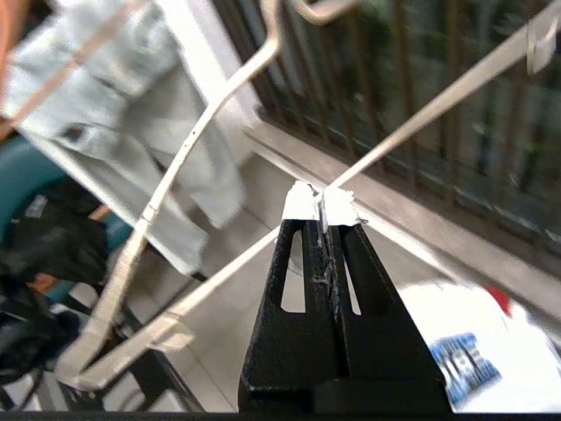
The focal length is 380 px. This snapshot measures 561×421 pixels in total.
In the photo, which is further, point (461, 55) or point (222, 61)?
point (222, 61)

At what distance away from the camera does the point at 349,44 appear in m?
0.95

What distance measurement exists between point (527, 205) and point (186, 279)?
1.39m

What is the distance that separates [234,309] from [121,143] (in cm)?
91.0

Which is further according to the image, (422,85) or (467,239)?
(467,239)

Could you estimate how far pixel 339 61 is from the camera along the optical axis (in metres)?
1.04

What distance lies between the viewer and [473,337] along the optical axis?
887 millimetres

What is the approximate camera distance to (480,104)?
789mm

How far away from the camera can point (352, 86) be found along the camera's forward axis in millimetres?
1083

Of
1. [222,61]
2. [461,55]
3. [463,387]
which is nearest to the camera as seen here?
[461,55]

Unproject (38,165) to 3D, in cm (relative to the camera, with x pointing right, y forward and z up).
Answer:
(-82.6, 130.5, 15.5)

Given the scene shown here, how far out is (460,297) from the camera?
933mm

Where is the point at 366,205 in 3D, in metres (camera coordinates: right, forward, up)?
(0.302, 1.328, 0.018)

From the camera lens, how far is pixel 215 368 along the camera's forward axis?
59.62 inches

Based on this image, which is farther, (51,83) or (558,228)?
(558,228)

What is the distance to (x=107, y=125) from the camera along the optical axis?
833 mm

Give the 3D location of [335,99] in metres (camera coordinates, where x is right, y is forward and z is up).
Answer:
(0.174, 1.206, 0.352)

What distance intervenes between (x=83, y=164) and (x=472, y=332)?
98.8 centimetres

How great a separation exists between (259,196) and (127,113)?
99.7 cm

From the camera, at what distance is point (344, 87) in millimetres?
1114

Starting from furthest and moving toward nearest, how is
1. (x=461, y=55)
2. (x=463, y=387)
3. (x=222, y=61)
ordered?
(x=222, y=61)
(x=463, y=387)
(x=461, y=55)

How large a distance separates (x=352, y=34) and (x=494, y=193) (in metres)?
0.54

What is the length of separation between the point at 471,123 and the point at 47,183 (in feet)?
4.46
